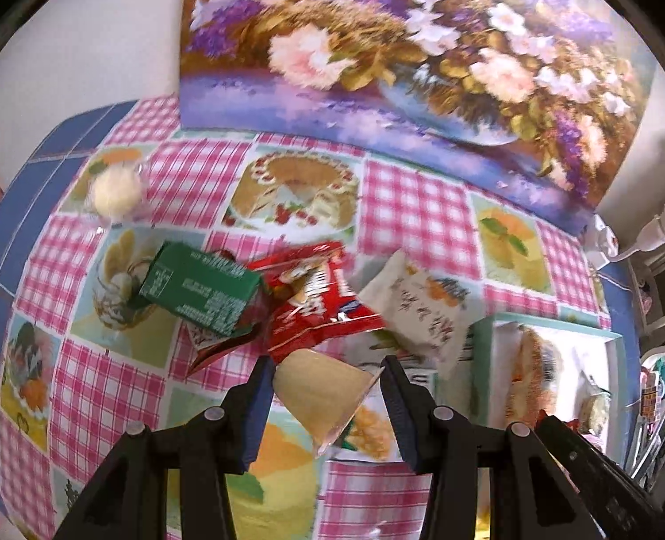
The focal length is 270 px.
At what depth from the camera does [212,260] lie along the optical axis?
0.489 ft

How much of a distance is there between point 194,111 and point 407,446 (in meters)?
0.369

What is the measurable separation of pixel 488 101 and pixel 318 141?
0.660 feet

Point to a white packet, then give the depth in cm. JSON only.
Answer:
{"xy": [419, 315], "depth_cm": 18.6}

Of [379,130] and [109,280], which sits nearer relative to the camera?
[109,280]

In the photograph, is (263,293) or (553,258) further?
(553,258)

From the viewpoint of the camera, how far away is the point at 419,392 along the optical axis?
0.084 metres

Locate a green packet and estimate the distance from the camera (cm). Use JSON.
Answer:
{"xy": [198, 294], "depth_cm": 13.9}

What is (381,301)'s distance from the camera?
19.1 centimetres

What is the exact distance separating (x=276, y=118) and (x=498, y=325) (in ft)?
1.006

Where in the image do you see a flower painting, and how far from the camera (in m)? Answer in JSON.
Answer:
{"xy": [415, 68], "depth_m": 0.211}

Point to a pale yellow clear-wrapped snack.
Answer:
(320, 391)

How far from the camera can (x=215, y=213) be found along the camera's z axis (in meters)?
0.223

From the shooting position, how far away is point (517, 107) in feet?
0.692

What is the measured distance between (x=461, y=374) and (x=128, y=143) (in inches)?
18.37

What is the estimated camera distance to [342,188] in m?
0.256

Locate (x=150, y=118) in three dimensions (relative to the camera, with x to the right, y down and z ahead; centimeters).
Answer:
(-26.6, -23.3, 29.0)

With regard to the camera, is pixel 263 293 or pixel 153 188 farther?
pixel 153 188

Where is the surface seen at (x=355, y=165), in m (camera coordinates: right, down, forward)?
(0.024, -0.112, 0.274)

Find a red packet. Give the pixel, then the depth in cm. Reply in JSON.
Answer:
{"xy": [321, 302], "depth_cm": 15.7}

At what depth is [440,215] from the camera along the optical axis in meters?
0.261

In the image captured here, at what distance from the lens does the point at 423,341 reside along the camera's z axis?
0.584 feet
